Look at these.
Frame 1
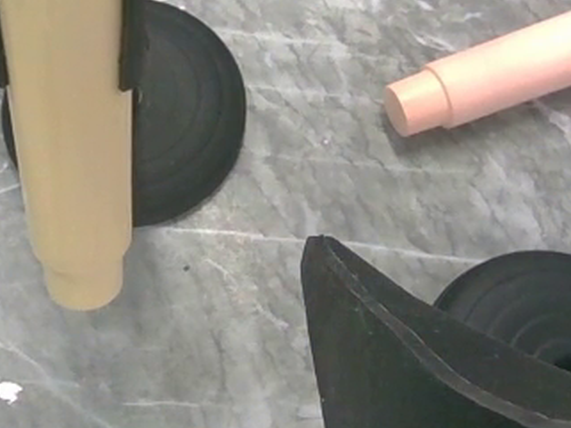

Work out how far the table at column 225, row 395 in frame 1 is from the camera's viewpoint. 33 cm
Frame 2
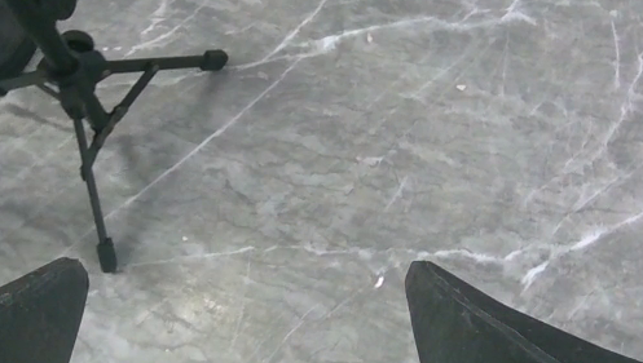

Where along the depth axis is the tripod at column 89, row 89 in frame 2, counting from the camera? 32 cm
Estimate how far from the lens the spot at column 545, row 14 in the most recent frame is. 43 cm
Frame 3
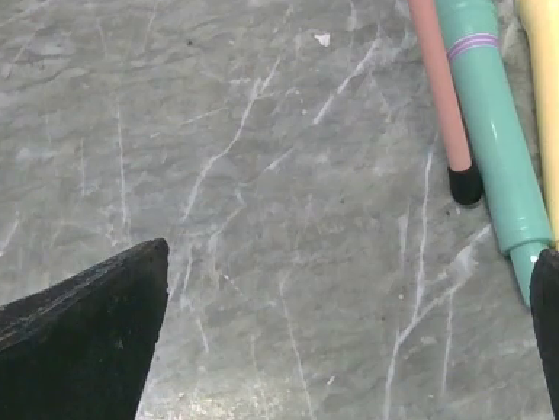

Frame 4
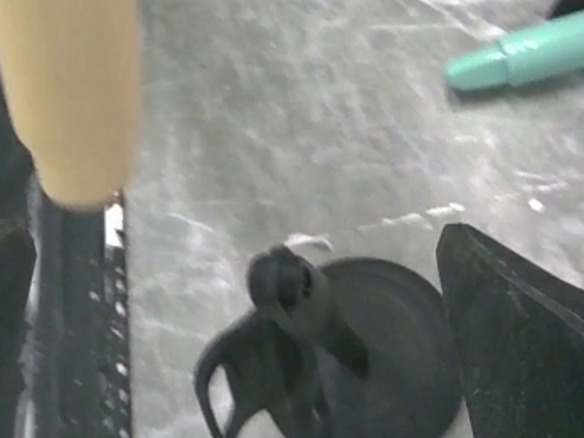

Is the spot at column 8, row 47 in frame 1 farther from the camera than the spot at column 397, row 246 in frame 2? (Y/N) N
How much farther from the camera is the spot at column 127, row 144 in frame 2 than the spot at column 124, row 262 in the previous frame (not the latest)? 27 cm
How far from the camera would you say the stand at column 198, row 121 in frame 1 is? 35 cm
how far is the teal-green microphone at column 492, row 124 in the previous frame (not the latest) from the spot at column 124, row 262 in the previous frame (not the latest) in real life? 30 cm
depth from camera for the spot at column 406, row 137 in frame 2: 39 cm
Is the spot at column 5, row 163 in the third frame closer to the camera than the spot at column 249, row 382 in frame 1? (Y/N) N
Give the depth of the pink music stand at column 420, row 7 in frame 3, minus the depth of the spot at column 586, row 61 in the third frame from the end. -10 cm
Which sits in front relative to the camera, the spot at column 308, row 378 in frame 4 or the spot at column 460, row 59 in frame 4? The spot at column 308, row 378 in frame 4
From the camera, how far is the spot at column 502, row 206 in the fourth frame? 43 cm
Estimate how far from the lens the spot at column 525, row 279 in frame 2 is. 35 cm
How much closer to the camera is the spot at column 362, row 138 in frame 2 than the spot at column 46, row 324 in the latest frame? 8 cm
